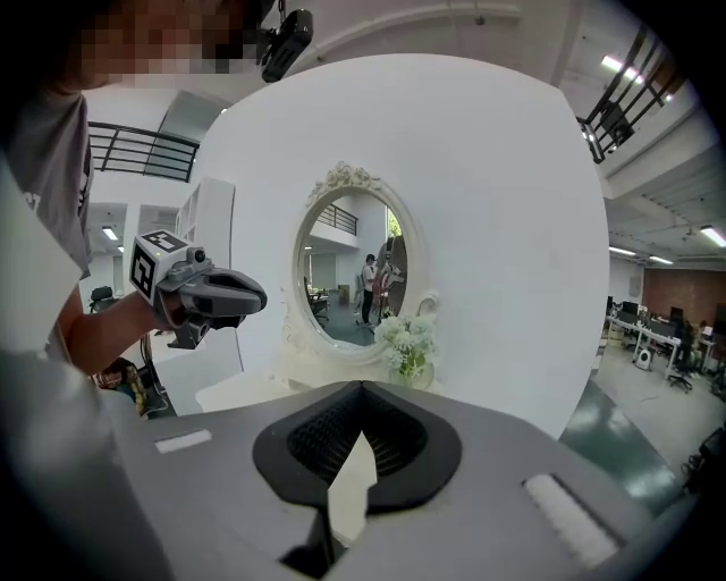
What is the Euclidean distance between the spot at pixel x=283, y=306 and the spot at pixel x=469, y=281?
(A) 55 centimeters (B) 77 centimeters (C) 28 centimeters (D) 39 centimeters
B
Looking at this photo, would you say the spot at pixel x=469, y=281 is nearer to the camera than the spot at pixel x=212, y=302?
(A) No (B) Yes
A
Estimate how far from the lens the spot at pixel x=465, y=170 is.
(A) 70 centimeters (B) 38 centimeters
B
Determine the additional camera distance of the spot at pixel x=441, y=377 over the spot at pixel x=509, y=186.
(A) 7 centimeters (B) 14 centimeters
B
